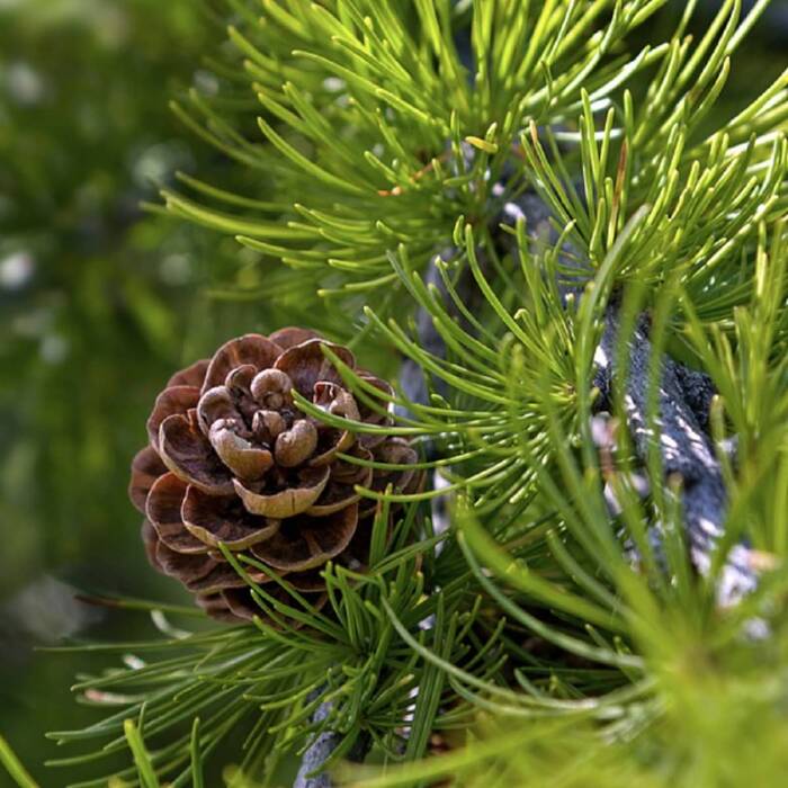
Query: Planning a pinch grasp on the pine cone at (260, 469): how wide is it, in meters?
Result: 0.027 meters
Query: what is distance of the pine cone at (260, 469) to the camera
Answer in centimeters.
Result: 16.5 centimeters
